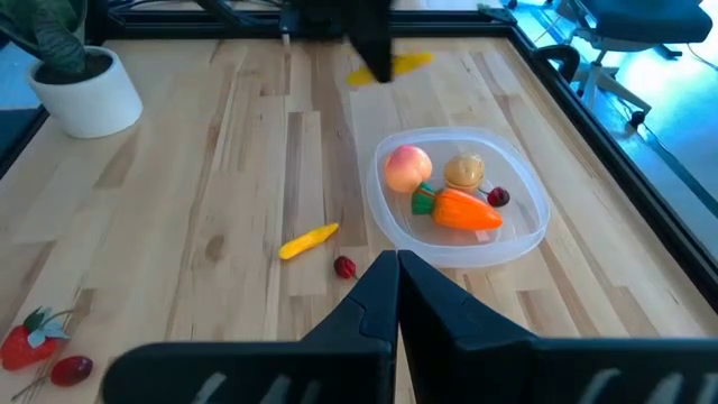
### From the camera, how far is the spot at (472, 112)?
approx. 0.528 m

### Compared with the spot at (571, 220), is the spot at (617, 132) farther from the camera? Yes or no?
yes

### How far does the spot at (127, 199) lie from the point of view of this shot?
approx. 0.391 m

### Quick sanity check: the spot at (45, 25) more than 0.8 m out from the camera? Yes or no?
no

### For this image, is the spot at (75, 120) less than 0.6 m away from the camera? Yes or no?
yes

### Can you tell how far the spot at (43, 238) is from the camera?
approx. 0.352 m

